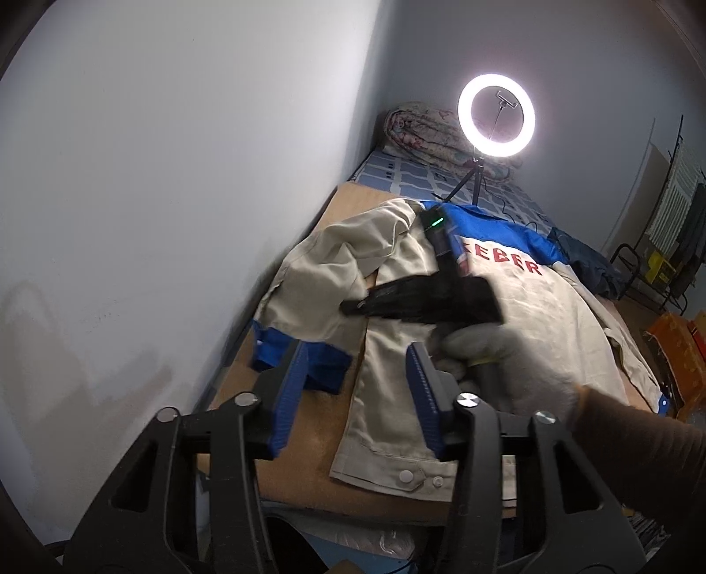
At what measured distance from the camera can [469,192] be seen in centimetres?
110.1

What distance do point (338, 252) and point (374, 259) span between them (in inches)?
2.43

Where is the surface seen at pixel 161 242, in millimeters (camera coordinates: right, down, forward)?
(-146, -28, 168)

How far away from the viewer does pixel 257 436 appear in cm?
6.9

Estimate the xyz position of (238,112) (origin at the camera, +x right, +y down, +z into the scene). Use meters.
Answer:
(-0.111, -0.161, 0.210)

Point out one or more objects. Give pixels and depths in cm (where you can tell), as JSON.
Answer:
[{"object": "lit ring light", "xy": [497, 115]}, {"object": "rolled quilt", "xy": [424, 133], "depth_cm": 118.1}, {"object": "tan blanket", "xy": [318, 442], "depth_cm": 23.3}, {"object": "dark blue garment", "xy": [583, 265], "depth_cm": 59.4}, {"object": "grey wall", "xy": [155, 199], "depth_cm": 14.8}, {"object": "beige work jacket", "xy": [521, 327]}]

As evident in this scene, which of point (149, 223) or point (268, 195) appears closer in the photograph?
point (149, 223)

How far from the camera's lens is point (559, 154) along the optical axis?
1.425 m

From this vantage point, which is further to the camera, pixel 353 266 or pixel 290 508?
pixel 353 266

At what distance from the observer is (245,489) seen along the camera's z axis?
0.155 ft

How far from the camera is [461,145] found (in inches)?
45.04

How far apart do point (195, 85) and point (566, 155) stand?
2.270 metres

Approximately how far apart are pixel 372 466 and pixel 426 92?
1.817 meters

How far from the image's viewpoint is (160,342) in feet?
0.616

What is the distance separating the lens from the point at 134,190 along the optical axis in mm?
125

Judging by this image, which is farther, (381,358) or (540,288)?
(540,288)

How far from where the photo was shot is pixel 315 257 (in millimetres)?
422

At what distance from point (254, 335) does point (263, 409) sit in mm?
261
